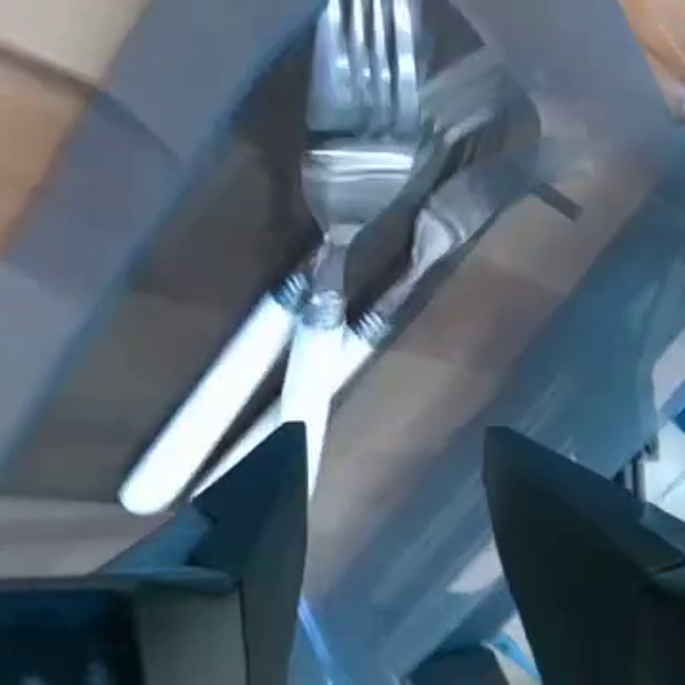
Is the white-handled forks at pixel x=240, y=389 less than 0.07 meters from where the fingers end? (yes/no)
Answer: No.
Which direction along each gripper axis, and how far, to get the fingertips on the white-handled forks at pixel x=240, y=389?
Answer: Left: 0.044 meters, down: 0.021 meters and forward: 0.071 meters.
